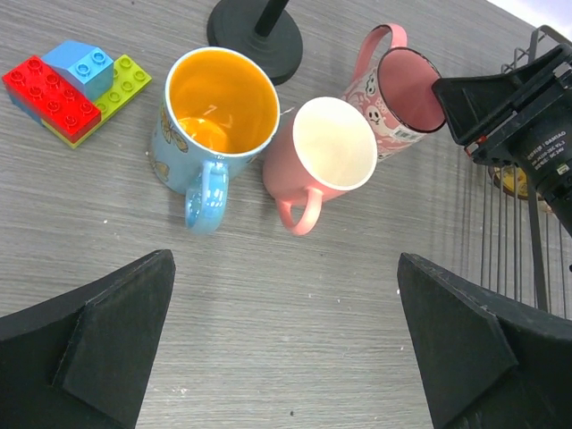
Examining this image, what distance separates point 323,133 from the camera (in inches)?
14.09

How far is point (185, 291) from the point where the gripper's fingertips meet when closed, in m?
0.221

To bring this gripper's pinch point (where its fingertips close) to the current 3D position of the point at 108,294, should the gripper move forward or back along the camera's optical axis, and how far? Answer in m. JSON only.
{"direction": "back", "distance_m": 0.049}

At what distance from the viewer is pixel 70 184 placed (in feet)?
1.071

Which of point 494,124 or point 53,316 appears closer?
point 53,316

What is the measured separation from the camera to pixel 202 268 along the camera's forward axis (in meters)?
0.356

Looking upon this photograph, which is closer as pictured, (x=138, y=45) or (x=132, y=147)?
(x=132, y=147)

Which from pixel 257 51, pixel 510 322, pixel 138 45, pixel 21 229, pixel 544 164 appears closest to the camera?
pixel 510 322

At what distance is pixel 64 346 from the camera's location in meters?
0.080

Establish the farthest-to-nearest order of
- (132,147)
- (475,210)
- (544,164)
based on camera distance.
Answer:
(475,210) > (132,147) > (544,164)

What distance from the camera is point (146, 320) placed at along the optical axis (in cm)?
12.4

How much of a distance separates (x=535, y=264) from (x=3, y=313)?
0.482 metres

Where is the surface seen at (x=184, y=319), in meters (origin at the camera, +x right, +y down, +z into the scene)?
(-0.089, 0.092, 0.340)

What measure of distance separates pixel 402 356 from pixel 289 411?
144mm

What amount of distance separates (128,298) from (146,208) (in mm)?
252

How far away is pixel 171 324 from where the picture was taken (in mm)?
335

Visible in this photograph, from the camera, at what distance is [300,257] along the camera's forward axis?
1.310 feet

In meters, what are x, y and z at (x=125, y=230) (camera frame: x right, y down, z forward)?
(-0.140, 0.014, 0.337)

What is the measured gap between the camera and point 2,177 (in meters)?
0.308

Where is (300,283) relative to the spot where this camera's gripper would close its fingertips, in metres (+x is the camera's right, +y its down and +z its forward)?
(0.016, 0.052, 0.243)

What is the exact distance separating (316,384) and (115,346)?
313mm

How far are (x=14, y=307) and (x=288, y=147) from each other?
243 millimetres

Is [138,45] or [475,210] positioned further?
[475,210]

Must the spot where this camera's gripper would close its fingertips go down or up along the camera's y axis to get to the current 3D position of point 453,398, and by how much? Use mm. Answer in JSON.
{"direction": "down", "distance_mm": 30}

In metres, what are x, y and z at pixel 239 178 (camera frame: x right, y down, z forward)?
(-0.046, -0.037, 0.392)

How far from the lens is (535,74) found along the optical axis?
0.926ft

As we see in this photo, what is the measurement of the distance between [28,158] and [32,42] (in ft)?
0.355
